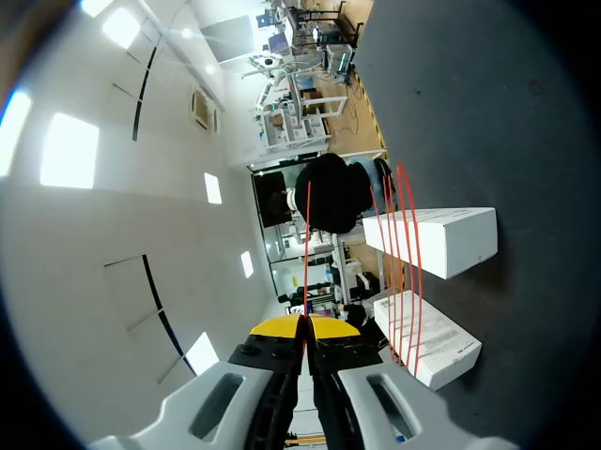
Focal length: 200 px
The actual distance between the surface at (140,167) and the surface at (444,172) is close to 2.5m.
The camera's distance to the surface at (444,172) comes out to 0.3m.
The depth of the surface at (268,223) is 2.2m.
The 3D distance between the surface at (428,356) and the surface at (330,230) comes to 1.3m.
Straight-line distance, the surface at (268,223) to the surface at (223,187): 2.5m.
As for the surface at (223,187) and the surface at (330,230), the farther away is the surface at (223,187).
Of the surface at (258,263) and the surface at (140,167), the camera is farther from the surface at (258,263).
